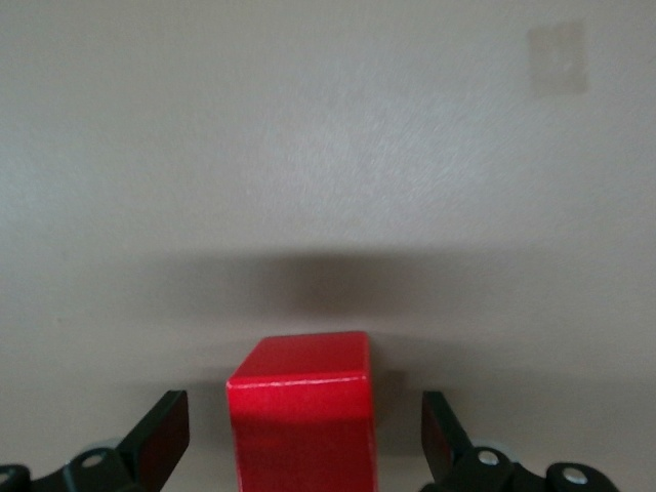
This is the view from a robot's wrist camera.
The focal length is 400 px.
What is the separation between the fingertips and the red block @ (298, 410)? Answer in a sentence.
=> The separation between the fingertips and the red block @ (298, 410) measures 38 mm.
